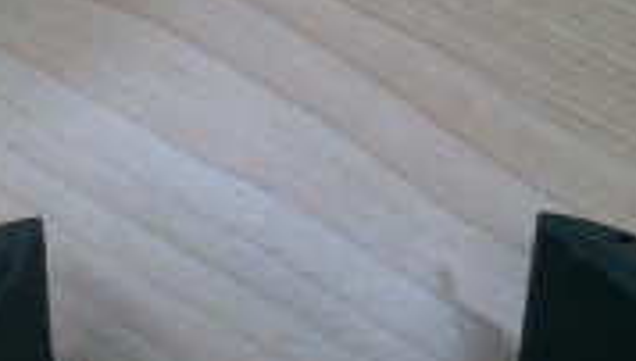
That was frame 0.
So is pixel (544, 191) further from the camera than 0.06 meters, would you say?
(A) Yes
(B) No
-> A
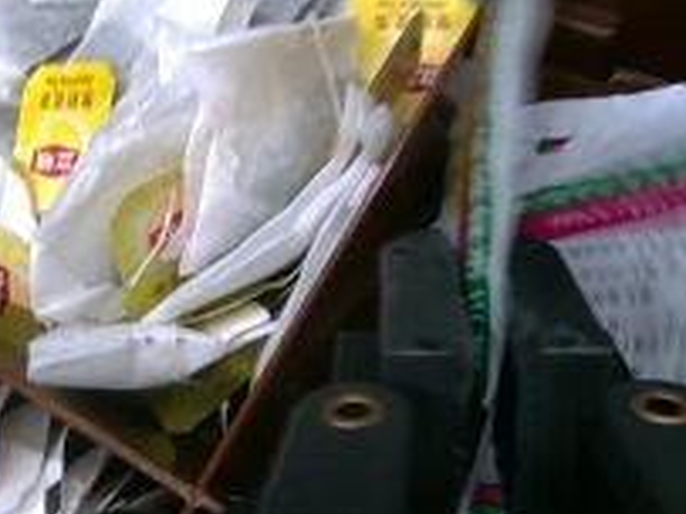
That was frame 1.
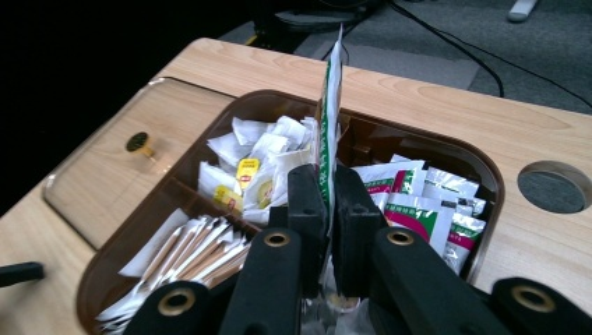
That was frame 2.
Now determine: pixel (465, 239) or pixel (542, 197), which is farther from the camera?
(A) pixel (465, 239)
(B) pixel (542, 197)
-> B
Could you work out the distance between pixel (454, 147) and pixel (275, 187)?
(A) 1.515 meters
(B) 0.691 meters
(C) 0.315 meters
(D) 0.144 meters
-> D
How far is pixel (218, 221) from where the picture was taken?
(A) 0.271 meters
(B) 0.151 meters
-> A
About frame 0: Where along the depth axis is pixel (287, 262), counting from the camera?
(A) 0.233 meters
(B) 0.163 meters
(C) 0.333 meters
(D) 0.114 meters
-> D
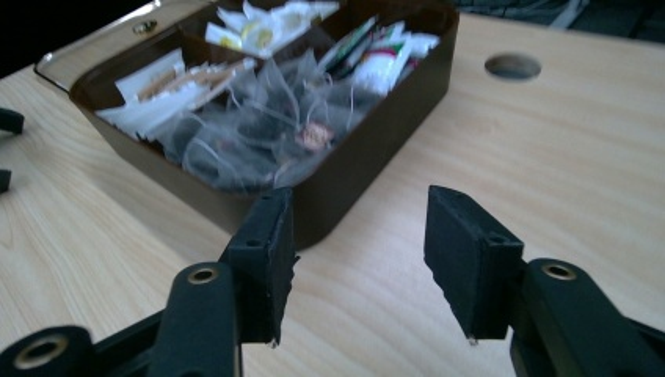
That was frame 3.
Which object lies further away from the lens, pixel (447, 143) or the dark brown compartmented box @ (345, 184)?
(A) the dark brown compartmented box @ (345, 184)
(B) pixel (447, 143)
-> B
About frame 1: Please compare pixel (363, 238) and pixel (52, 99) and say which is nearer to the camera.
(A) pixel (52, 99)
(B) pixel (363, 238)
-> B
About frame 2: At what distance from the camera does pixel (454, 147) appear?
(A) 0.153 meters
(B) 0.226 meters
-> B
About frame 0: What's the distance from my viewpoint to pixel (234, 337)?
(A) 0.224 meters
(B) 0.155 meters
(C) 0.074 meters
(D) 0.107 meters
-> D
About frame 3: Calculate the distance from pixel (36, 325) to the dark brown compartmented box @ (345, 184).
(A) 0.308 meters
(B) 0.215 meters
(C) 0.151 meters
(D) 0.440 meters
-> B
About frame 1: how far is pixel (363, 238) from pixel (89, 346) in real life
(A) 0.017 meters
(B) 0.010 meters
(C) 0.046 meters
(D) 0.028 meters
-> C
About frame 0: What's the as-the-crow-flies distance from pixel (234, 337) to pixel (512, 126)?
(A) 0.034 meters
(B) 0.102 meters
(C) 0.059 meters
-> C
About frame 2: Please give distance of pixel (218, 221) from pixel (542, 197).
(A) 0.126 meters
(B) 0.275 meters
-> B
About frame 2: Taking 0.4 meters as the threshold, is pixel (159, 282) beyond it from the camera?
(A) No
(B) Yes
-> A
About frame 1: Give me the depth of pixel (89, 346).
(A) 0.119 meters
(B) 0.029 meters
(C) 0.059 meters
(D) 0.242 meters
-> A
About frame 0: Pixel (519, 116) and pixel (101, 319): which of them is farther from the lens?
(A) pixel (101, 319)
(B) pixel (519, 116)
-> B
